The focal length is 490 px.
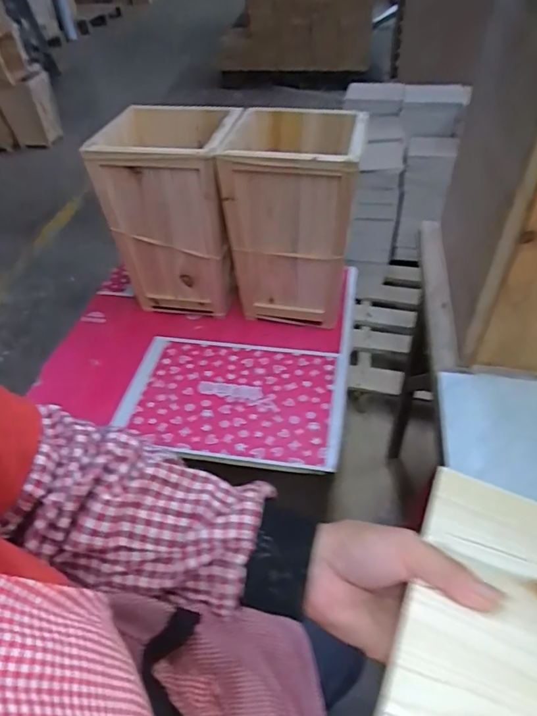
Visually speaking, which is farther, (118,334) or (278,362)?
(118,334)

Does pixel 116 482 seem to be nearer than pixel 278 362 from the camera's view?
Yes

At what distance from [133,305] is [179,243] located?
0.946 ft

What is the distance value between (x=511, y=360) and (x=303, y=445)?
391mm

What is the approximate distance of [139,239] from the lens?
975 mm

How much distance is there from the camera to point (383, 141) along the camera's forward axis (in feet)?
5.067

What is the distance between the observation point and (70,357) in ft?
3.416

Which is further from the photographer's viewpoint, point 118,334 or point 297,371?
point 118,334

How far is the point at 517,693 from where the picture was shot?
0.257m

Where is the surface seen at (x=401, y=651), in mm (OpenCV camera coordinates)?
(74, 163, 269)

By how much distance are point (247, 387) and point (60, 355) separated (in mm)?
417

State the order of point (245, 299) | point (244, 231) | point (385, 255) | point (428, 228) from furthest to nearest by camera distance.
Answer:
point (385, 255)
point (245, 299)
point (244, 231)
point (428, 228)

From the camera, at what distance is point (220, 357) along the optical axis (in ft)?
3.354

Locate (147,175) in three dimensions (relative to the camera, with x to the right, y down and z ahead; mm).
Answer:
(-218, -327, 871)

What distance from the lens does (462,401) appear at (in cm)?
54.9

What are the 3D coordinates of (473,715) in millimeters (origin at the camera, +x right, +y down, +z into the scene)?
(104, 182, 247)

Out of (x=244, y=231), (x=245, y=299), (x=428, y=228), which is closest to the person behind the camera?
(x=428, y=228)

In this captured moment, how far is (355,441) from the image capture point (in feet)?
4.451

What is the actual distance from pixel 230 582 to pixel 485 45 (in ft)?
2.287

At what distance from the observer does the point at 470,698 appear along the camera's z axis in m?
0.254

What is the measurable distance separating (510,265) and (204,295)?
2.356ft

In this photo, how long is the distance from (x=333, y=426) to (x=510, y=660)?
0.616 metres

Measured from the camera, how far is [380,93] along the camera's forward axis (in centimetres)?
166.3
